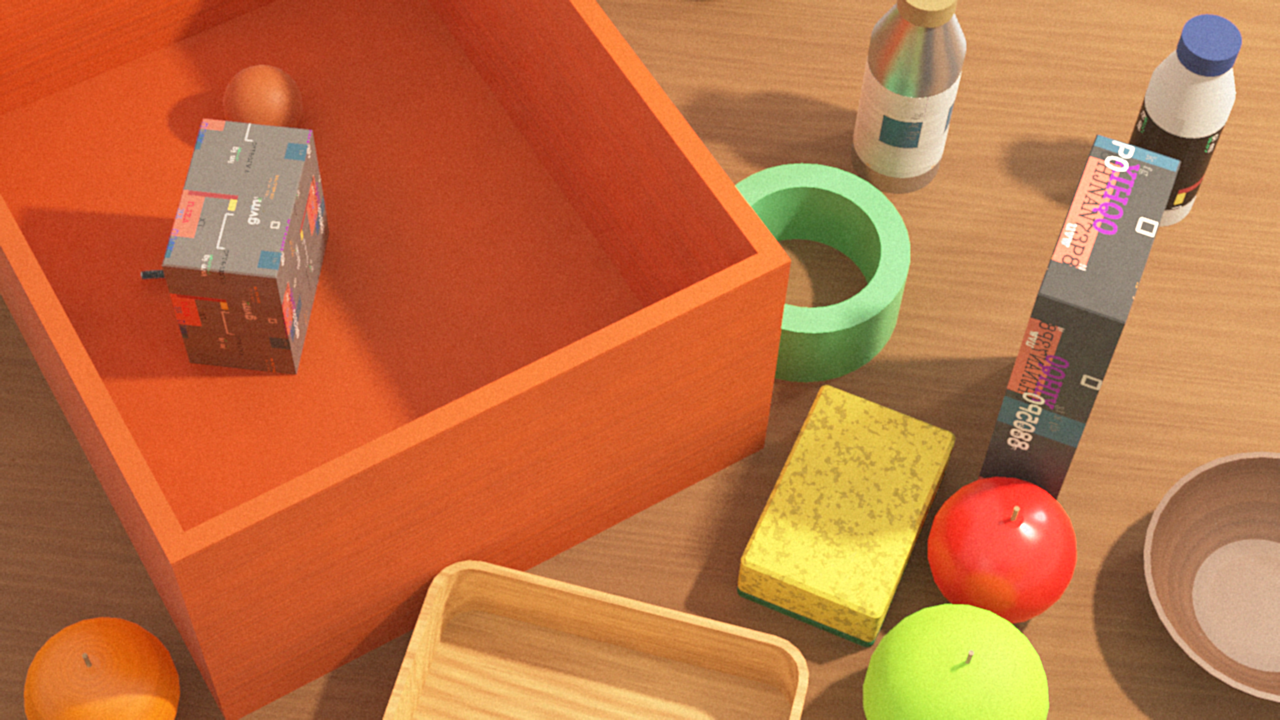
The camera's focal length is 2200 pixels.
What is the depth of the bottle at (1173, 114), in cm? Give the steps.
Physical size ≈ 4.3 cm
Endpoints: (1142, 102), (1220, 133)
Size in the image = √((1220 − 1142)² + (133 − 102)²) = 84 px
Depth = focal length × physical size / size in the image = 2200 × 4.3 / 84 = 112.6 cm
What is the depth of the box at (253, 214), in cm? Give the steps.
Physical size ≈ 12.7 cm
Endpoints: (218, 365), (274, 126)
Size in the image = √((274 − 218)² + (365 − 126)²) = 245 px
Depth = focal length × physical size / size in the image = 2200 × 12.7 / 245 = 114.0 cm
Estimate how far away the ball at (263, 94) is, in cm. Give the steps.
Physical size ≈ 4.1 cm
Endpoints: (225, 90), (301, 99)
Size in the image = √((301 − 225)² + (99 − 90)²) = 77 px
Depth = focal length × physical size / size in the image = 2200 × 4.1 / 77 = 117.1 cm
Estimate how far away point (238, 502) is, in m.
1.097
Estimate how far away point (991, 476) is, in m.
1.082
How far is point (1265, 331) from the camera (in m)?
1.168
